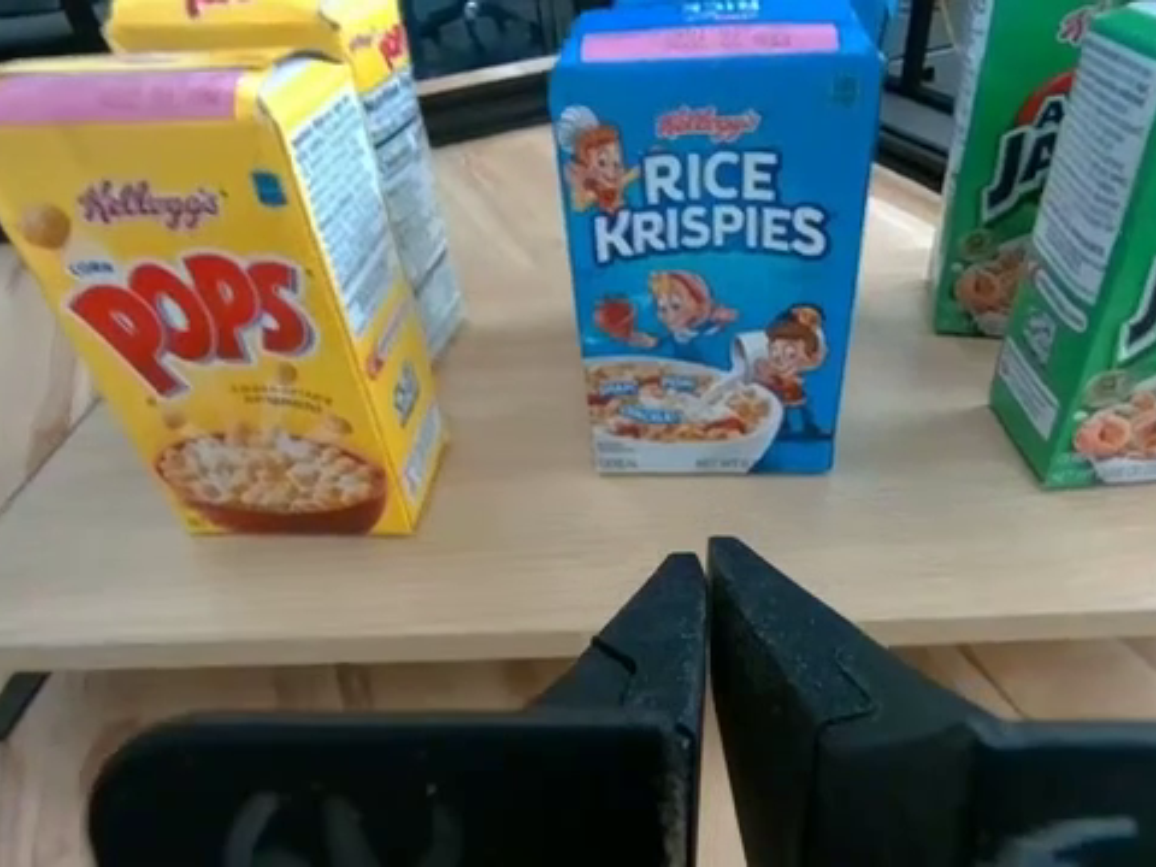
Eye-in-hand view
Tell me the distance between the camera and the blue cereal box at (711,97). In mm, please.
162
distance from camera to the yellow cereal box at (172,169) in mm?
164
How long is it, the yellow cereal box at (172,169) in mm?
124
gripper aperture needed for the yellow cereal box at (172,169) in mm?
80
